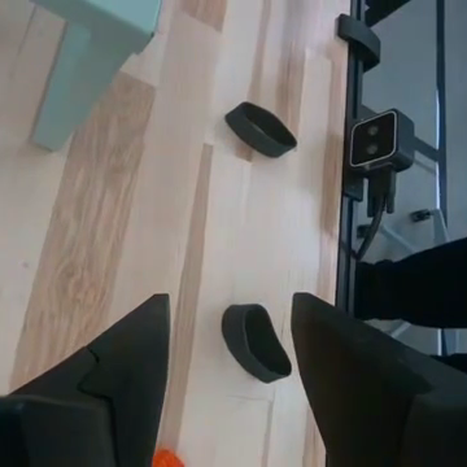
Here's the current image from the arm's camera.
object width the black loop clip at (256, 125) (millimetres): 29
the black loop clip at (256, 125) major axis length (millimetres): 52
